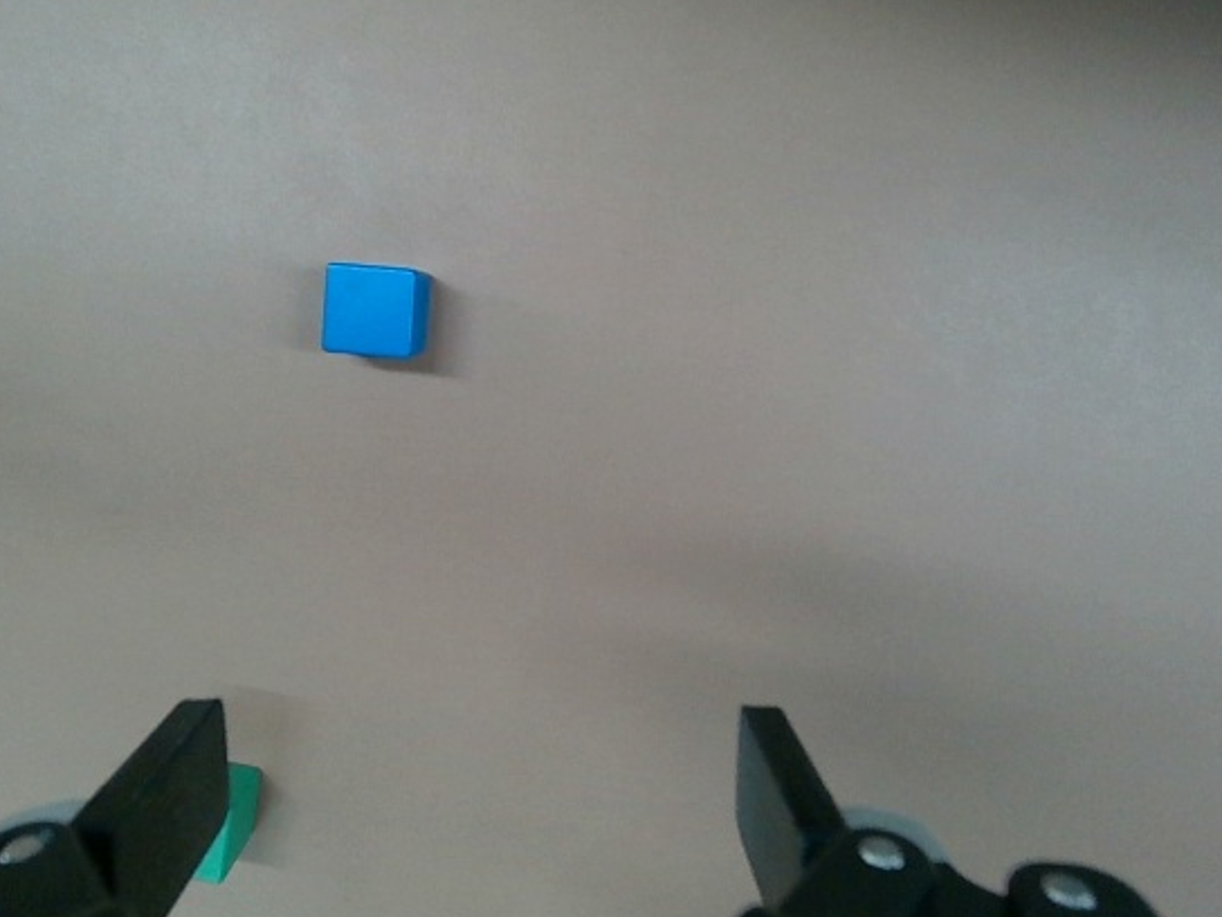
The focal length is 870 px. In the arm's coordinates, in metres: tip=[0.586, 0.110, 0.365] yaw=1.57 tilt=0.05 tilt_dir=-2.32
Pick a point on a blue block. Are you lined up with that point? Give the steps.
Blue block: pixel (376, 304)
Going straight down, the gripper lands at: (546, 457)
Offset right in the image ≈ -0.091 m
Offset up in the image ≈ 0.091 m
Image right, in the arm's axes = (cos(yaw), sin(yaw)) = (cos(1.57), sin(1.57)) = (0.001, 1.000)
Image up, in the arm's axes = (-sin(yaw), cos(yaw)) = (-1.000, 0.001)
Move = offset right * image right + offset up * image up = -0.091 * (0.001, 1.000) + 0.091 * (-1.000, 0.001) = (-0.091, -0.091) m
Target = tip + move = (0.586, 0.110) + (-0.091, -0.091) = (0.495, 0.019) m
Distance to move = sqrt((-0.091)^2 + (-0.091)^2) = 0.129 m
Lined up (within 0.02 m)? 0.129 >= 0.02, so no
